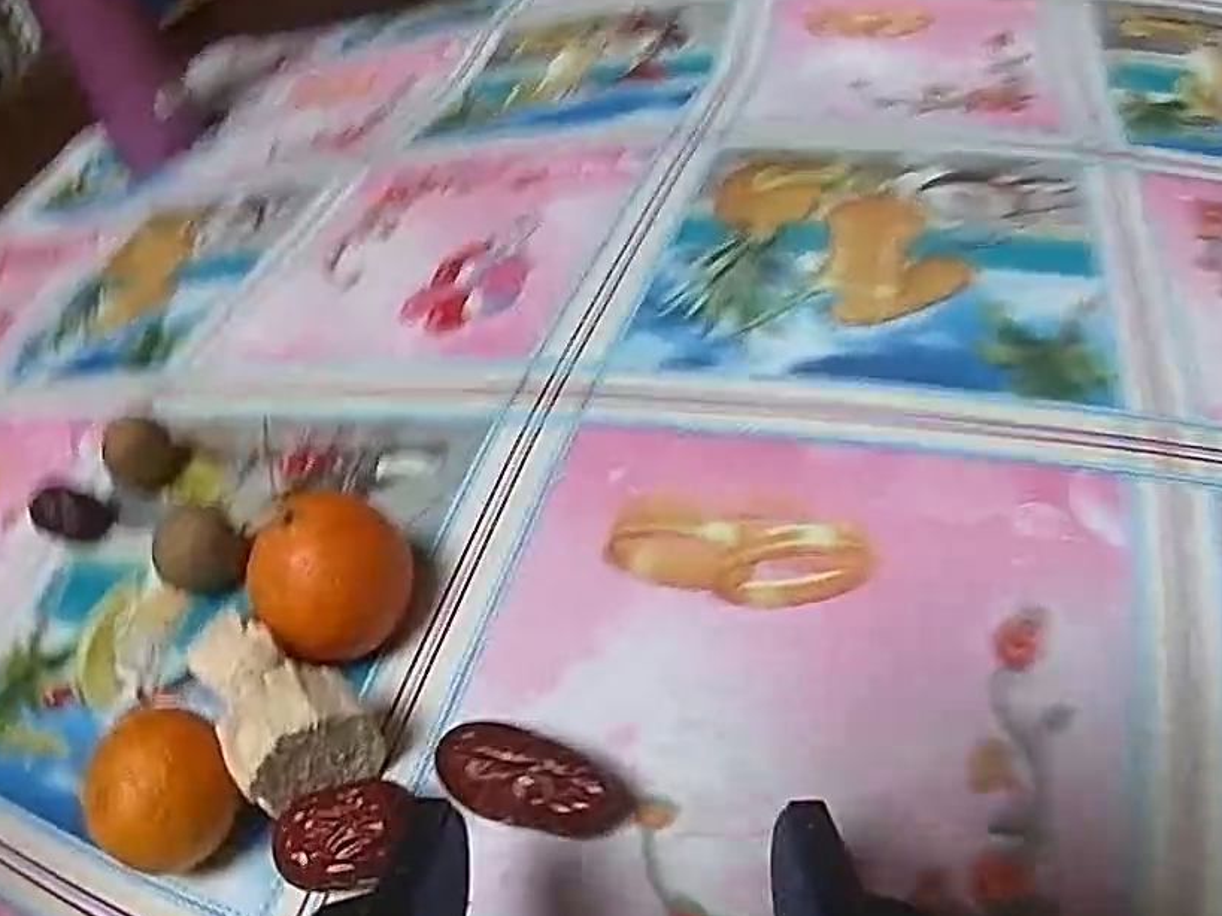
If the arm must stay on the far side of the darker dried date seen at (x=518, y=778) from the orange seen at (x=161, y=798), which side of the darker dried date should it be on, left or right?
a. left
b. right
b
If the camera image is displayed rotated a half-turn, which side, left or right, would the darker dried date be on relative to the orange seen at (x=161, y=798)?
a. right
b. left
b
